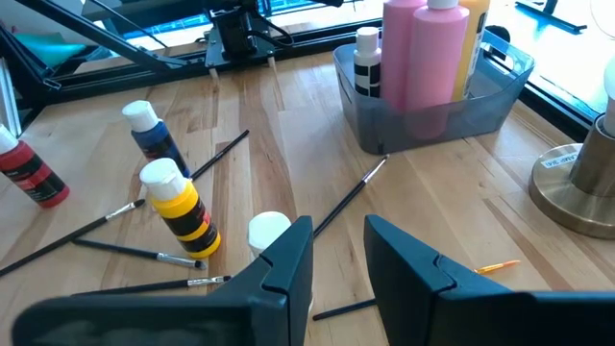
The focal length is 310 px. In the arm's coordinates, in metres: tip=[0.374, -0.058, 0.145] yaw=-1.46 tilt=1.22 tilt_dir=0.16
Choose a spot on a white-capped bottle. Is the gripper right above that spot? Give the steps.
White-capped bottle: at (269, 231)
Spot straight below the gripper: below the image
Offset right in the image ~ -0.043 m
Offset up in the image ~ 0.044 m
Image right, in the arm's axes = (cos(yaw), sin(yaw)) = (cos(-1.46), sin(-1.46)) = (0.111, -0.994)
Image up, in the arm's axes = (-sin(yaw), cos(yaw)) = (0.994, 0.111)
Move = offset right * image right + offset up * image up = -0.043 * (0.111, -0.994) + 0.044 * (0.994, 0.111) = (0.039, 0.048) m
Target = tip + move = (0.374, -0.058) + (0.039, 0.048) = (0.413, -0.010) m
Distance to move = sqrt(0.039**2 + 0.048**2) = 0.062 m
Lined up (within 0.02 m)? 0.062 >= 0.02, so no
